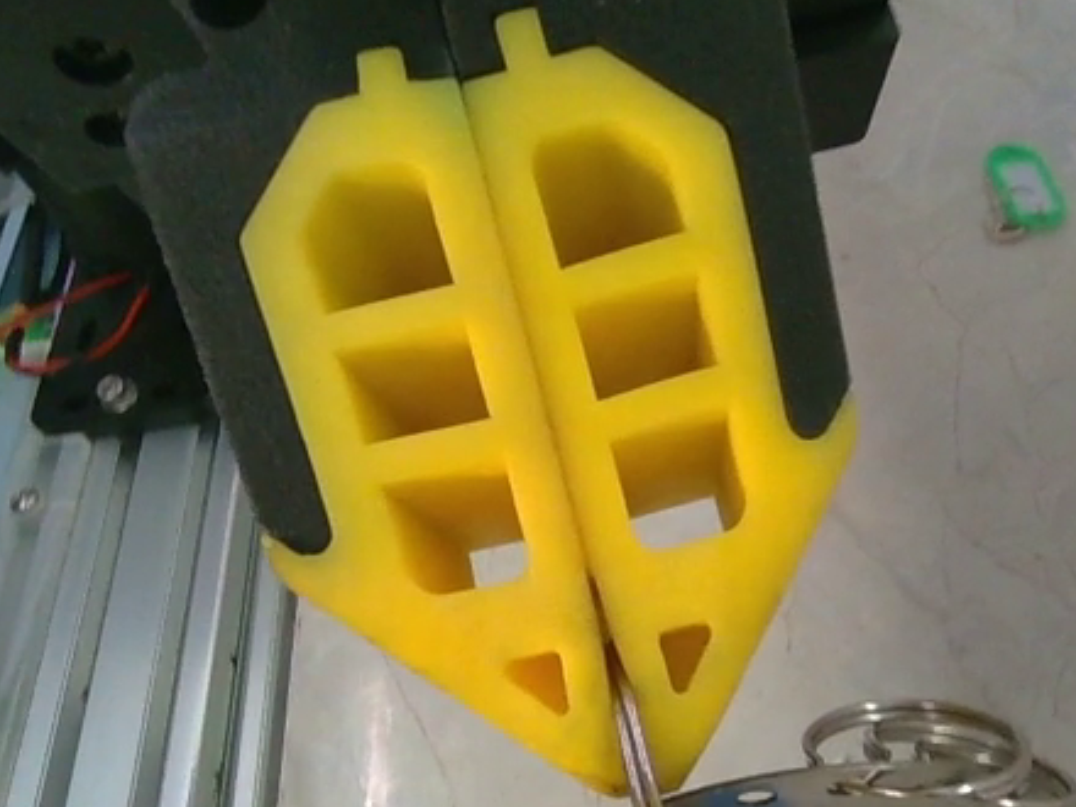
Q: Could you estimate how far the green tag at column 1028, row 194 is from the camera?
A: About 365 millimeters.
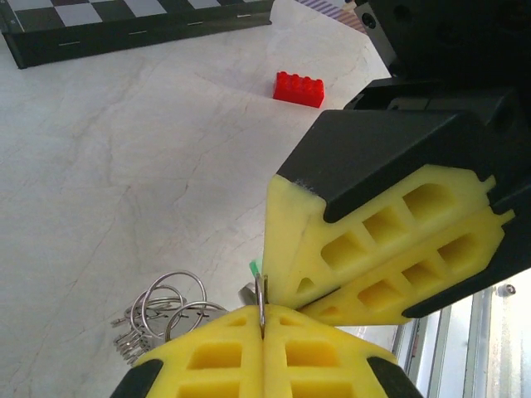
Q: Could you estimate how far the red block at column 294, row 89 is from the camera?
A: About 411 millimeters.
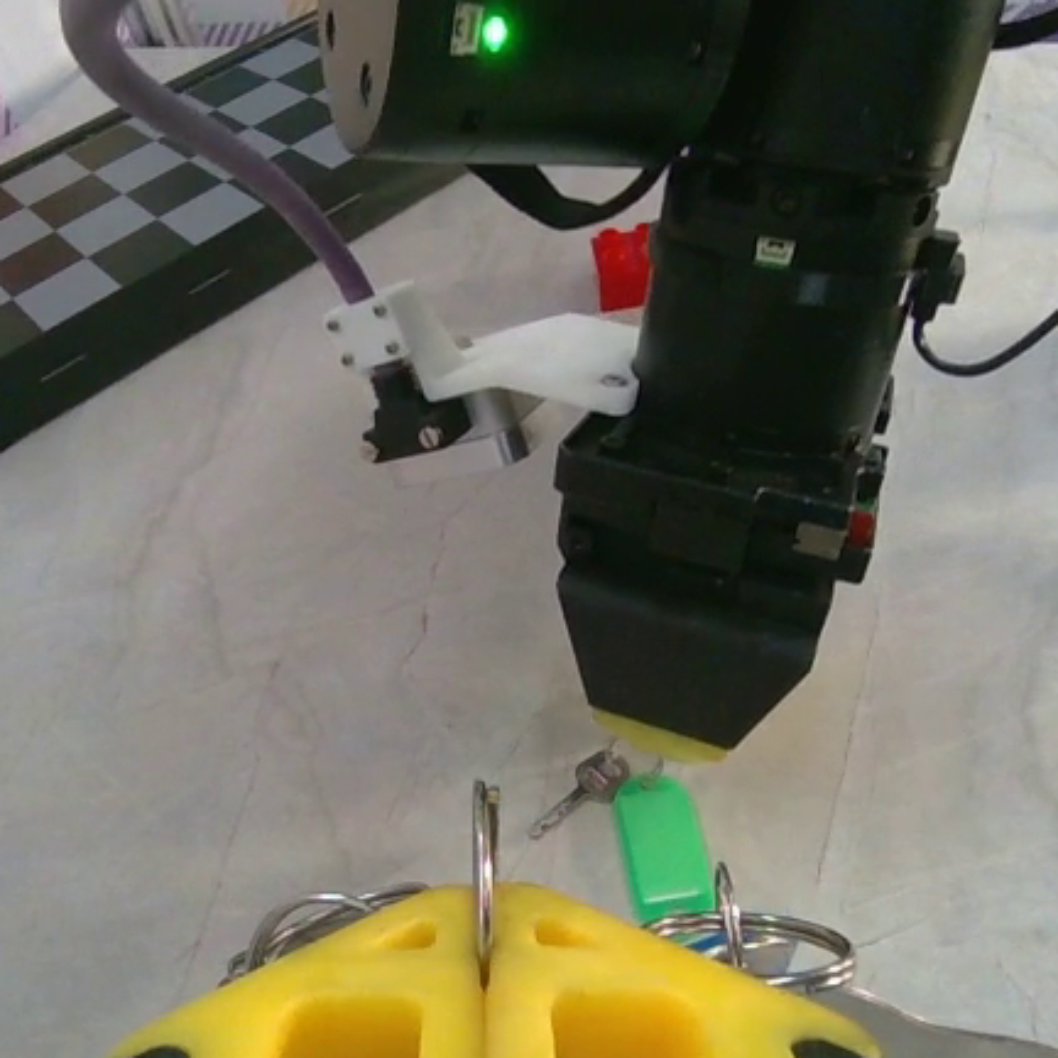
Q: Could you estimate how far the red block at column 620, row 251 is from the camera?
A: About 419 millimeters.
